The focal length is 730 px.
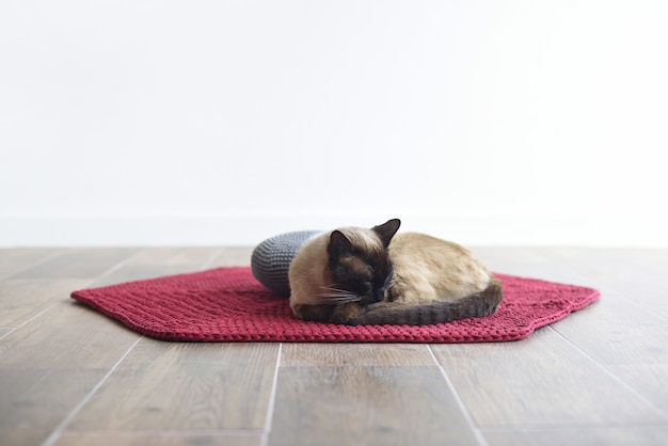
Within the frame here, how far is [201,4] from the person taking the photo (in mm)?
3781

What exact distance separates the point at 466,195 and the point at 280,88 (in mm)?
1152

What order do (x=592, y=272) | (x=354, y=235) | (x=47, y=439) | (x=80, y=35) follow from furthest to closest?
(x=80, y=35)
(x=592, y=272)
(x=354, y=235)
(x=47, y=439)

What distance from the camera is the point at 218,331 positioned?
6.64ft

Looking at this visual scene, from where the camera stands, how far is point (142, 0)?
3.76 metres

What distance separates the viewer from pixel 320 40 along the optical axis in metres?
3.80

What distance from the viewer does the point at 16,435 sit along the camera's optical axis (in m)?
1.38

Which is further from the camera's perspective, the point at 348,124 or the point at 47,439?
the point at 348,124

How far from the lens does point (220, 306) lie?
2381mm

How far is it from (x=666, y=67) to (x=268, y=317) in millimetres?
2798

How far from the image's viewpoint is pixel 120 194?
3867 mm

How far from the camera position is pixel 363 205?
3.90 meters

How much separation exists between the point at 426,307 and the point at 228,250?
184 cm

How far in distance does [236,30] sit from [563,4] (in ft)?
5.64

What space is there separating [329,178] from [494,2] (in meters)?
1.26

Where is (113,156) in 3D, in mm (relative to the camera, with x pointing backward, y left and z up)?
(-3840, 1163, 352)

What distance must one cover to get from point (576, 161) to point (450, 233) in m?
0.78

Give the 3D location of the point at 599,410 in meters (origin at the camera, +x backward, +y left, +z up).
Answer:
(-1.53, -0.56, -0.39)

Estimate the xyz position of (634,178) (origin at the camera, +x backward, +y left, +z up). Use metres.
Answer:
(-3.96, -1.63, 0.24)

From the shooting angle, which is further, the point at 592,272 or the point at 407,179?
the point at 407,179

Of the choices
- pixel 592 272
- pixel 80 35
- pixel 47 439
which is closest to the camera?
pixel 47 439

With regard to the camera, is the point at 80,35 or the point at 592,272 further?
the point at 80,35

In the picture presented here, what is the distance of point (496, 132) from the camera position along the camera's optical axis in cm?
387
